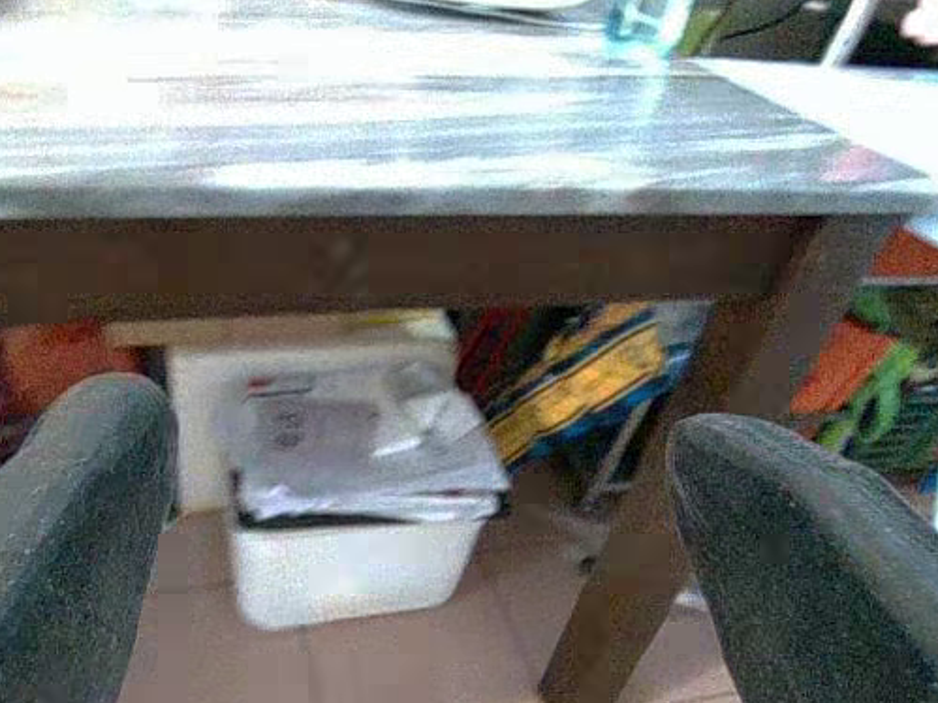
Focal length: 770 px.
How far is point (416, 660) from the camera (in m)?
0.948
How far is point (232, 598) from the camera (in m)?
0.989
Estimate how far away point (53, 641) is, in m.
0.066
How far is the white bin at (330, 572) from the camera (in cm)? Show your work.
Real size ≈ 28.8 cm
Edge pixels: (233, 568), (460, 579)
Size in pixels = √((460 - 233)² + (579 - 568)²) = 227 px
Depth = focal length · real size / size in pixels = 770 · 28.8 / 227 = 97.7 cm
